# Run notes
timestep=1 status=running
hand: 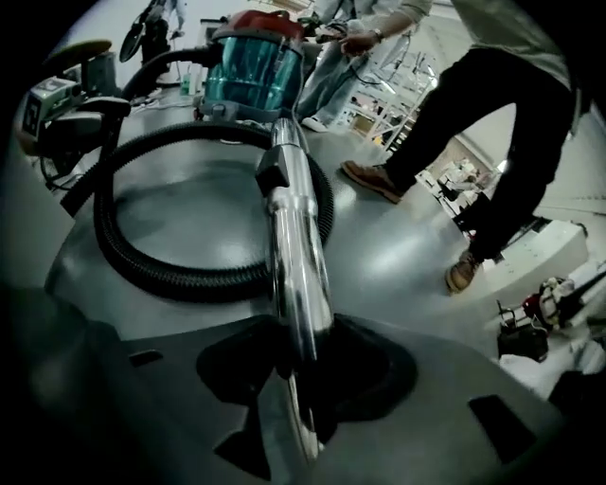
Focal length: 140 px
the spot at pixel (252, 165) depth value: 286mm
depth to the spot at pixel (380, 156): 754mm
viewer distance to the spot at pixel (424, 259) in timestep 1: 339mm
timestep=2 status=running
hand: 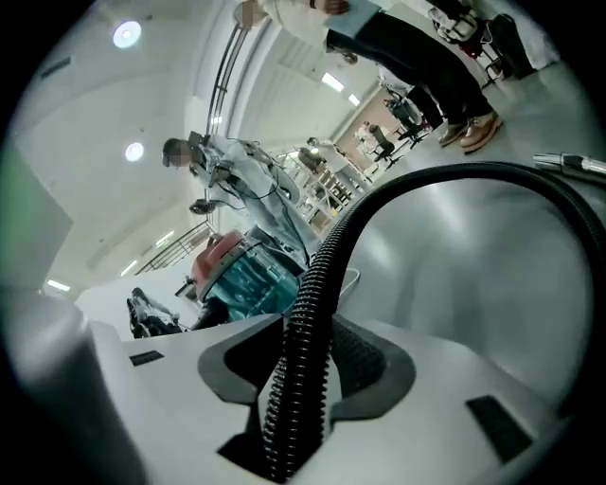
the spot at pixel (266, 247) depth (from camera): 530mm
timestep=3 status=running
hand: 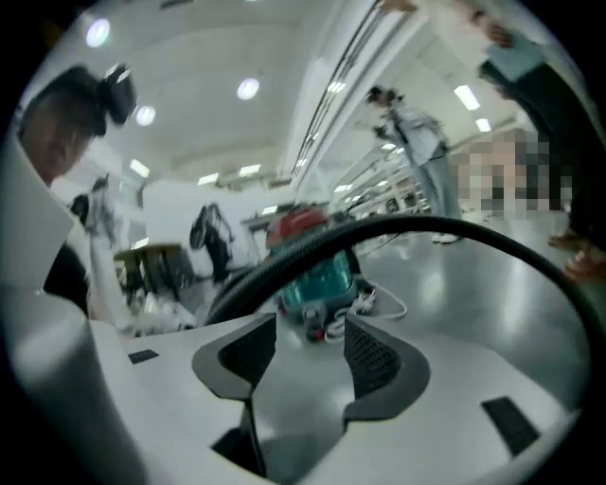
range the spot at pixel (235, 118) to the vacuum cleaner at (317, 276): 6676mm
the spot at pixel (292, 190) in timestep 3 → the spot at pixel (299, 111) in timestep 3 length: 3067mm
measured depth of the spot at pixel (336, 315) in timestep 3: 435mm
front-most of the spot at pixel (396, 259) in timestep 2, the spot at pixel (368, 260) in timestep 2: The spot at pixel (396, 259) in timestep 2
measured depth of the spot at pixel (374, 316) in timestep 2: 273mm
